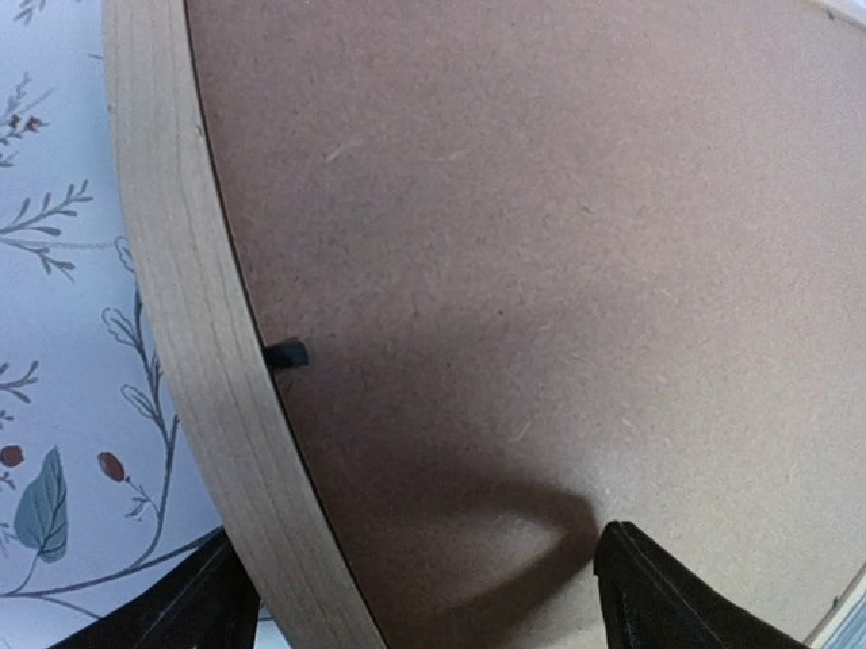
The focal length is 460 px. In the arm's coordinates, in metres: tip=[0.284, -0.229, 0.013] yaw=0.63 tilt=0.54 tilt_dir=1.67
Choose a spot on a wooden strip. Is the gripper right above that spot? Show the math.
Wooden strip: at (230, 409)
Going straight down, the gripper lands at: (430, 551)
Error right in the image ≈ -0.037 m
Error up in the image ≈ 0.037 m
Image right, in the arm's axes = (cos(yaw), sin(yaw)) = (cos(0.63), sin(0.63)) = (0.808, 0.589)
Image up, in the arm's axes = (-sin(yaw), cos(yaw)) = (-0.589, 0.808)
Move = error right · image right + error up · image up = -0.037 · (0.808, 0.589) + 0.037 · (-0.589, 0.808) = (-0.052, 0.008) m
Target = tip + move = (0.284, -0.229) + (-0.052, 0.008) = (0.232, -0.221) m
Length of the move = √((-0.052)² + 0.008²) = 0.053 m
Lined up (within 0.02 m)? 0.053 ≥ 0.02, so no
